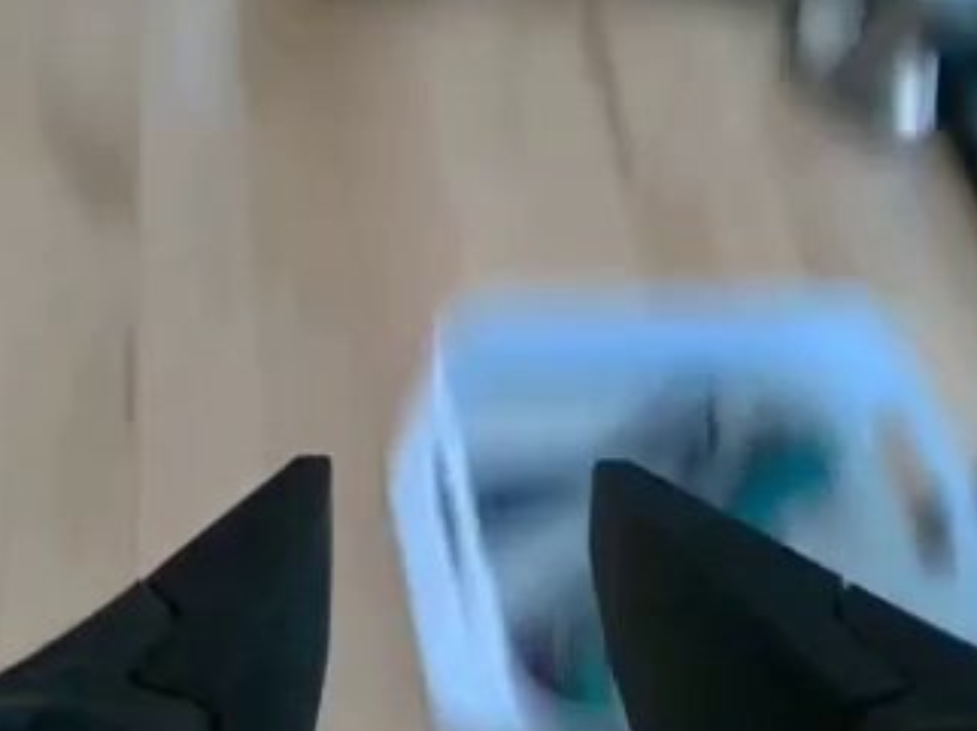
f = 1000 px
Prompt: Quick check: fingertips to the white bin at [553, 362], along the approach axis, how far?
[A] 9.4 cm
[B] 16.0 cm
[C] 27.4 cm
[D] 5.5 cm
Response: [C] 27.4 cm

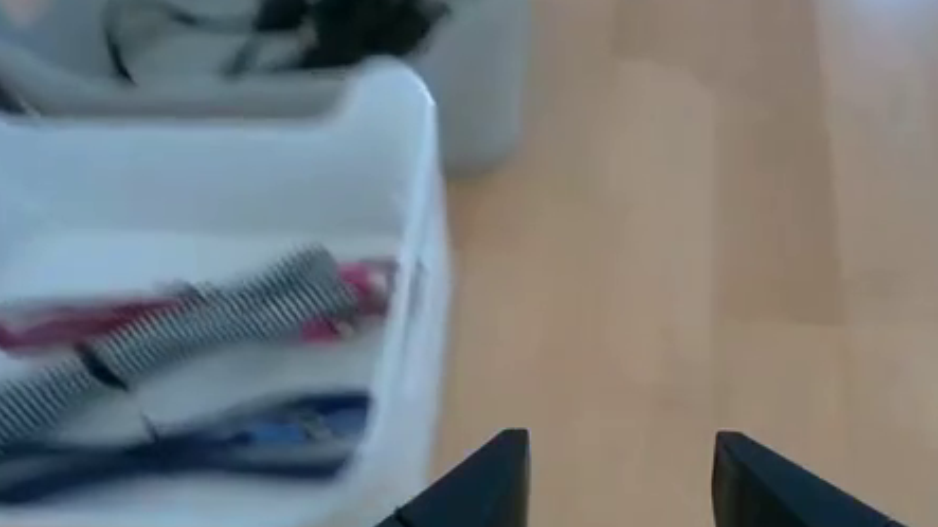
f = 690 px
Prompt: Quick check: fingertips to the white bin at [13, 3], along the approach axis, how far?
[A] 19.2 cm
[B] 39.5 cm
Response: [A] 19.2 cm

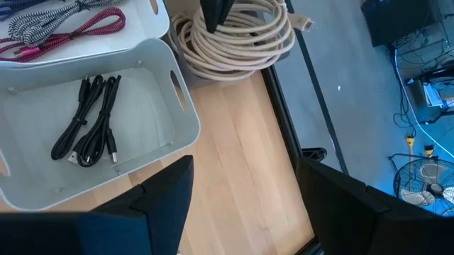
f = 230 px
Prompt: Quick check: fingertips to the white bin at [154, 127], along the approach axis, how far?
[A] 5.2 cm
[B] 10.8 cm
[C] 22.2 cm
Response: [C] 22.2 cm

